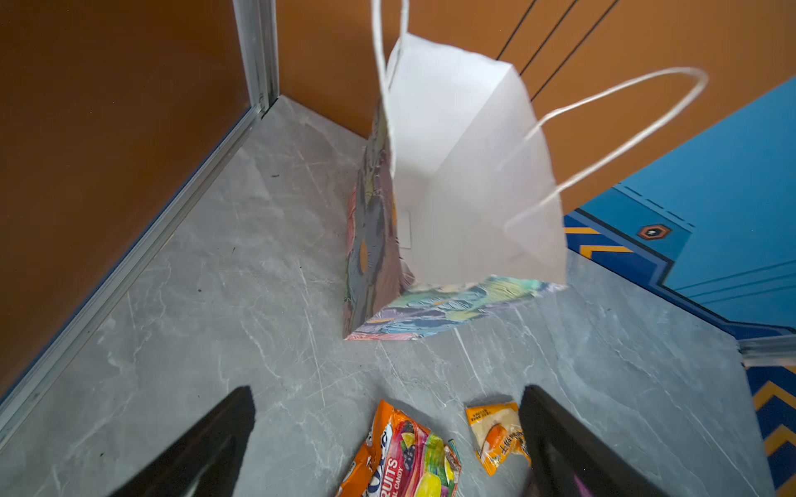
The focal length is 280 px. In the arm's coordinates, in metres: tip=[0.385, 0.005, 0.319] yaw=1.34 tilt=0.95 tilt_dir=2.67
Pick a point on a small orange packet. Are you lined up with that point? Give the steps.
Small orange packet: at (493, 421)
Spot straight below the gripper: (315, 389)
Error right in the image ≈ 0.243 m
Error up in the image ≈ -0.039 m
Image right, in the arm's axes = (cos(yaw), sin(yaw)) = (cos(1.34), sin(1.34)) = (0.229, 0.973)
Image up, in the arm's axes = (-sin(yaw), cos(yaw)) = (-0.973, 0.229)
Move = error right × image right + error up × image up = 0.243 × (0.229, 0.973) + (-0.039) × (-0.973, 0.229) = (0.094, 0.228) m
Goal = tip + move = (0.385, 0.005) + (0.094, 0.228) = (0.479, 0.233) m
Distance to move = √(0.094² + 0.228²) = 0.247 m
Lined up (within 0.02 m)? 0.247 ≥ 0.02, so no
